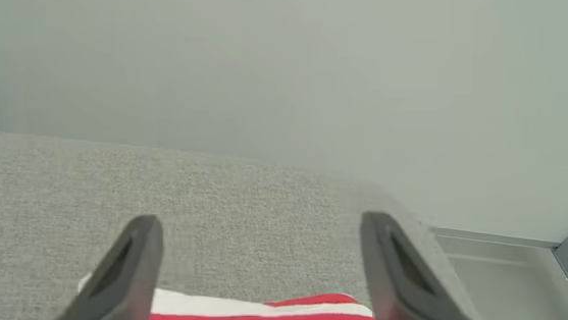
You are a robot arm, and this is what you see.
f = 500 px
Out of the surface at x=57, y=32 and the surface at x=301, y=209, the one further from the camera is the surface at x=57, y=32.
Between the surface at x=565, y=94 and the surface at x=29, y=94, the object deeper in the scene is the surface at x=565, y=94.
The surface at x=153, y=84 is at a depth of 0.598 meters.
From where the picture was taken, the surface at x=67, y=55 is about 0.554 meters away.
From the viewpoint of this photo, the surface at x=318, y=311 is 0.233 meters away.
